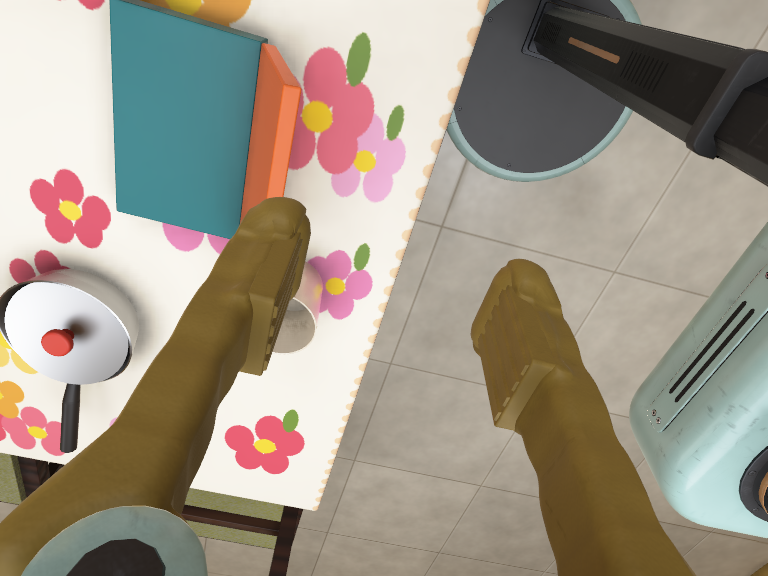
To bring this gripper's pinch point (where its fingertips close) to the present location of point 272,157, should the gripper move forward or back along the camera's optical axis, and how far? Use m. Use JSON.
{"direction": "forward", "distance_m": 0.252}

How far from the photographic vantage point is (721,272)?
57.90 inches

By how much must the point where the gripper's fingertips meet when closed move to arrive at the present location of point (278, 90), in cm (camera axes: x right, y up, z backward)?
(-8.4, 14.8, -23.8)

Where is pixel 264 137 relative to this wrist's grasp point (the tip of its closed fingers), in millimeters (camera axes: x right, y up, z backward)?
(-107, 128, -290)

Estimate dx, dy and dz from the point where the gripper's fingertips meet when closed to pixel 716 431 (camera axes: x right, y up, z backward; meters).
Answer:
(0.198, -0.090, -0.160)

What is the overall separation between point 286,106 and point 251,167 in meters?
0.142

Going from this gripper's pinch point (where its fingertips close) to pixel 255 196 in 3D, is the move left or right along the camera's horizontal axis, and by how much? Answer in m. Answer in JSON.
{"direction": "left", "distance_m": 0.125}

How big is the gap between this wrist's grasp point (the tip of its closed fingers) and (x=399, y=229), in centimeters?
46.5

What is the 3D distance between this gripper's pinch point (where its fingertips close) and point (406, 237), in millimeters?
471

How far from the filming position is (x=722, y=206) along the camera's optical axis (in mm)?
1357

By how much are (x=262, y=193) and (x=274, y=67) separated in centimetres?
10.2

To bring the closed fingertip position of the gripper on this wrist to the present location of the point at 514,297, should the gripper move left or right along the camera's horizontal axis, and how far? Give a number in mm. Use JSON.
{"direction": "right", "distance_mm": 29}

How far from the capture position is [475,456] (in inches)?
77.43

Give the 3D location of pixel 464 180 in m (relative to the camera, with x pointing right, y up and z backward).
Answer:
(0.220, 0.294, -1.339)

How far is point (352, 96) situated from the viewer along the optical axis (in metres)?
0.513

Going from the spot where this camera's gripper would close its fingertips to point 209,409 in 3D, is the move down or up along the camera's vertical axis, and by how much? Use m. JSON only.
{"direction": "down", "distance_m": 0.022}

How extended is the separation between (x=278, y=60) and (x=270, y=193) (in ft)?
0.381

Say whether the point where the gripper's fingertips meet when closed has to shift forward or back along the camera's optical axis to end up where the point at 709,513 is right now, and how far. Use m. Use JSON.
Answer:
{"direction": "forward", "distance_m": 0.197}

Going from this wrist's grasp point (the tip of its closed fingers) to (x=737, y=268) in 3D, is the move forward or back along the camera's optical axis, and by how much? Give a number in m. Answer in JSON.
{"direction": "forward", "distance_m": 0.167}

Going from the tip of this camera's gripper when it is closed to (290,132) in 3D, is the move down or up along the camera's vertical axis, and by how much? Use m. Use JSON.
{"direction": "up", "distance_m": 0.118}
